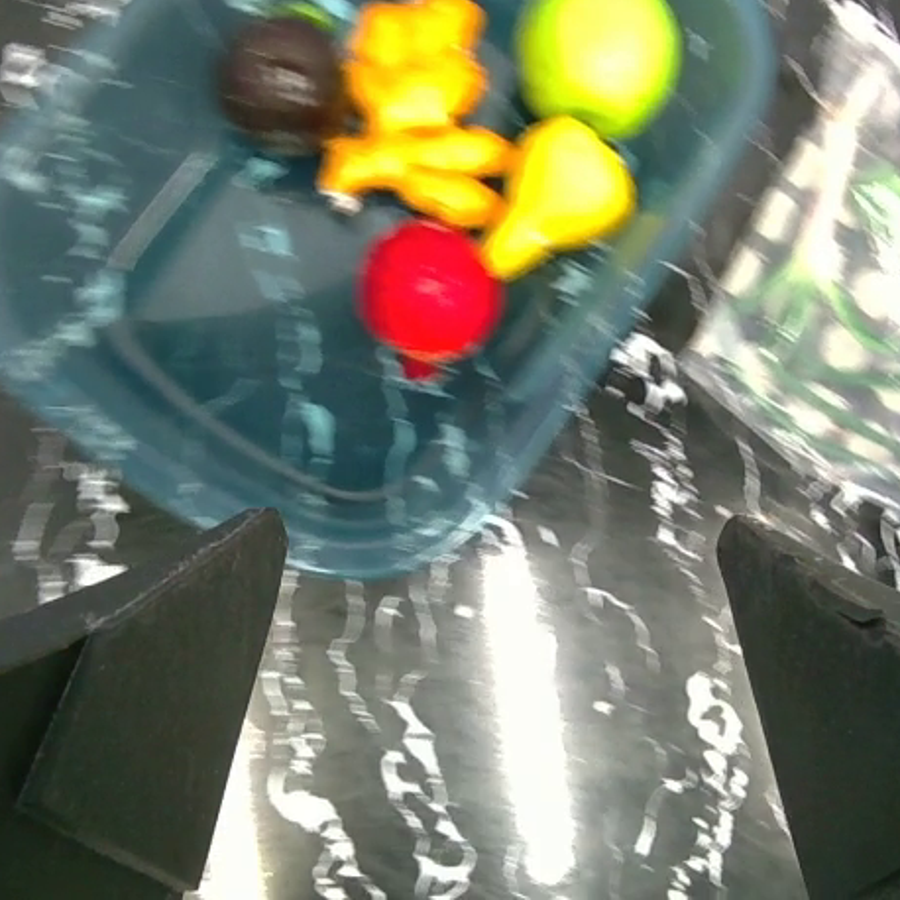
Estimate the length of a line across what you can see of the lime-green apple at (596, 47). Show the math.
Physical size ≈ 8.6 cm
Edge pixels: (518, 23), (678, 73)
Apparent size = √((678 − 518)² + (73 − 23)²) = 168 px
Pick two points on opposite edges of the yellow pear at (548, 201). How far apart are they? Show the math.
Physical size ≈ 6.0 cm
Edge pixels: (518, 141), (572, 249)
Apparent size = √((572 − 518)² + (249 − 141)²) = 121 px
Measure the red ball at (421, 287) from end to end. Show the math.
Physical size ≈ 6.7 cm
Edge pixels: (385, 236), (468, 353)
Apparent size = √((468 − 385)² + (353 − 236)²) = 143 px
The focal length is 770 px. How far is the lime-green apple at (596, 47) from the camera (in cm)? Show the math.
Depth = focal length × physical size ÷ apparent size = 770 × 8.6 ÷ 168 = 39.4 cm
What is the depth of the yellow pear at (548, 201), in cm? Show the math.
Depth = focal length × physical size ÷ apparent size = 770 × 6.0 ÷ 121 = 38.2 cm
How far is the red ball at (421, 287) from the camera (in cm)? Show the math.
Depth = focal length × physical size ÷ apparent size = 770 × 6.7 ÷ 143 = 36.1 cm
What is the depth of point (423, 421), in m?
0.405
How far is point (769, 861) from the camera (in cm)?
41.4
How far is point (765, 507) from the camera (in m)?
0.437
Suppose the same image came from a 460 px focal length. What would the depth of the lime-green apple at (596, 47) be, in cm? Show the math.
Depth = focal length × physical size ÷ apparent size = 460 × 8.6 ÷ 168 = 23.5 cm
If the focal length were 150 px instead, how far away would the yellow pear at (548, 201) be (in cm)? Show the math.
Depth = focal length × physical size ÷ apparent size = 150 × 6.0 ÷ 121 = 7.4 cm
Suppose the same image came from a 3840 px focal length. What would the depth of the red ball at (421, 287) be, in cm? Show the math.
Depth = focal length × physical size ÷ apparent size = 3840 × 6.7 ÷ 143 = 179.9 cm
